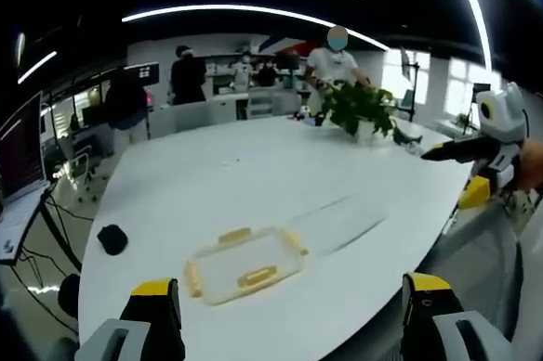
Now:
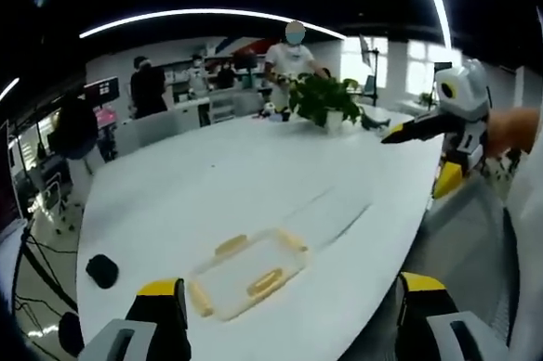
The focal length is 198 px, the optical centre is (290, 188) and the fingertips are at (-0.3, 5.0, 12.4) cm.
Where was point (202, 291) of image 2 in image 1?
[197, 274]
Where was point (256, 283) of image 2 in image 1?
[247, 276]
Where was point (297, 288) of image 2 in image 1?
[291, 287]
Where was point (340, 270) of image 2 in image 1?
[337, 279]
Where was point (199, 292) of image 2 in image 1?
[194, 274]
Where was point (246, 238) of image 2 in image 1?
[250, 231]
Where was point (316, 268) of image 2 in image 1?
[315, 272]
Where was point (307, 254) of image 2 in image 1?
[306, 258]
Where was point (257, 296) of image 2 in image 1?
[247, 288]
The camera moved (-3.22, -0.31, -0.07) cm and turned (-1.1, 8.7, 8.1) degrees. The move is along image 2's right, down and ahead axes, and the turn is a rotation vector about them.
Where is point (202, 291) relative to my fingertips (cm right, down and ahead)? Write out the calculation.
Same point in image 1: (197, 274)
Lens distortion: too large to triangulate
Depth ≈ 25.4 cm
Right of the camera ≈ -13.5 cm
Down from the camera ≈ 15.9 cm
From the fingertips = (right, down, depth) − fingertips = (-13.5, 15.9, 25.4) − (-0.3, 5.0, 12.4) = (-13.2, 10.9, 13.0) cm
Between the fingers? no
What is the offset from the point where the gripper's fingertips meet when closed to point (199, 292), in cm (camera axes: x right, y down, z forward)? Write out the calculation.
Same point in image 1: (194, 274)
Lens distortion: too large to triangulate
Depth ≈ 25.1 cm
Right of the camera ≈ -14.0 cm
Down from the camera ≈ 16.1 cm
From the fingertips = (right, down, depth) − fingertips = (-14.0, 16.1, 25.1) − (-0.3, 5.0, 12.4) = (-13.7, 11.1, 12.7) cm
Between the fingers? no
